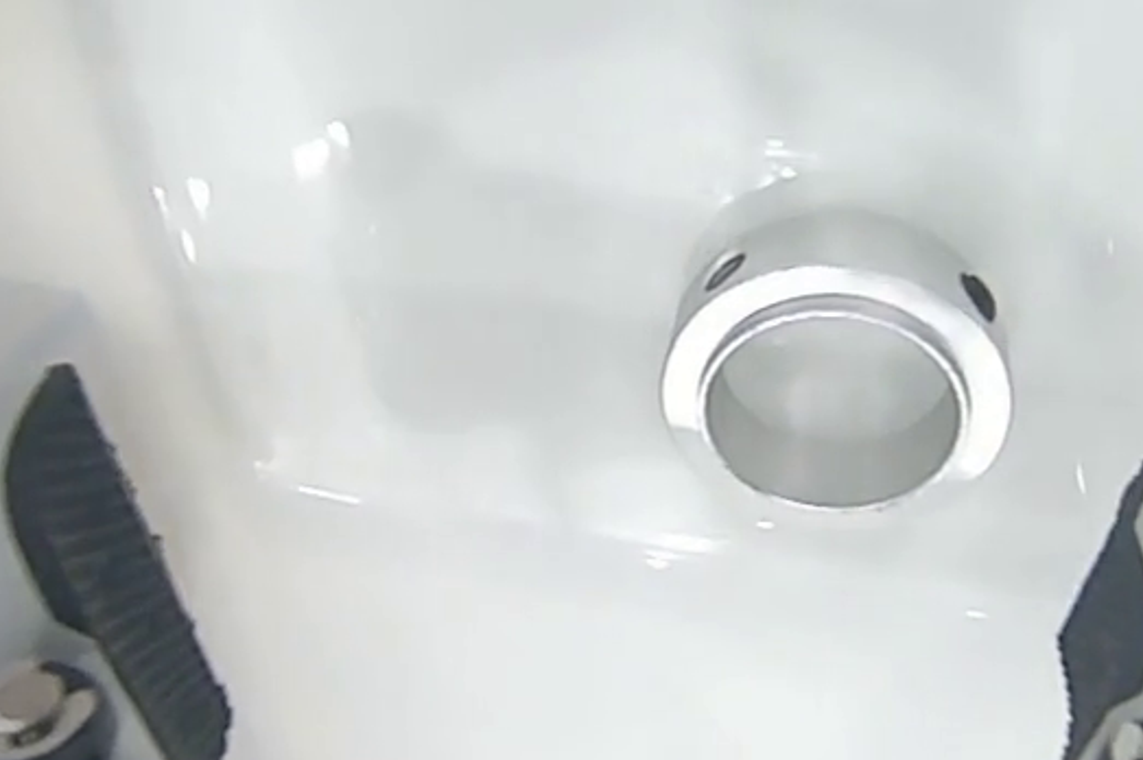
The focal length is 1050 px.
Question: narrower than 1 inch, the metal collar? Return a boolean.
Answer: False

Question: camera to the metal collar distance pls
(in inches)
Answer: ~6.2 inches.

